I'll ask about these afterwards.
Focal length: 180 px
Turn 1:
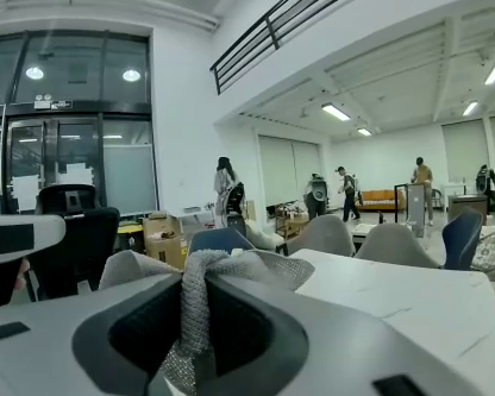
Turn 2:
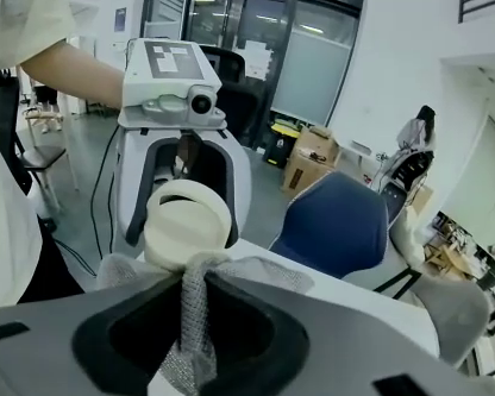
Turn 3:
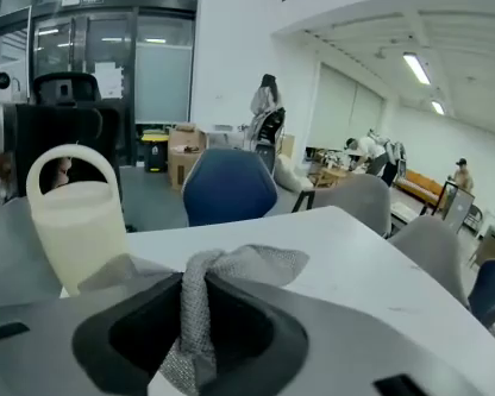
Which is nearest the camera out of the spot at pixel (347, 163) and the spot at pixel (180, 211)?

The spot at pixel (180, 211)

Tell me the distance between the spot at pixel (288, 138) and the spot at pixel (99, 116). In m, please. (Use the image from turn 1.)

4.53 meters

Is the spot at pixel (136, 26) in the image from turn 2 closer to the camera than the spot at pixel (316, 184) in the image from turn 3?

Yes

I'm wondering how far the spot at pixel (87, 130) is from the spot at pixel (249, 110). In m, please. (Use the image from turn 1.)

3.07 meters

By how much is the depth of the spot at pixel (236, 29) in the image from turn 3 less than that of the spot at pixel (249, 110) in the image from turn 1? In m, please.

1.50 meters

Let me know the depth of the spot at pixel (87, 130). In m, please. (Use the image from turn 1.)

1.95 meters

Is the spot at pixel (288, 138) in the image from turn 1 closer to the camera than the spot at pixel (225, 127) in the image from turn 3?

No

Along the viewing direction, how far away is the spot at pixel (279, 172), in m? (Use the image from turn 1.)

4.79 meters

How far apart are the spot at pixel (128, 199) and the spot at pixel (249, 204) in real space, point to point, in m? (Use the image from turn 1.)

2.40 meters

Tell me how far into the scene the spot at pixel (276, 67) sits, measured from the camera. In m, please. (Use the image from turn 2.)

2.25 meters

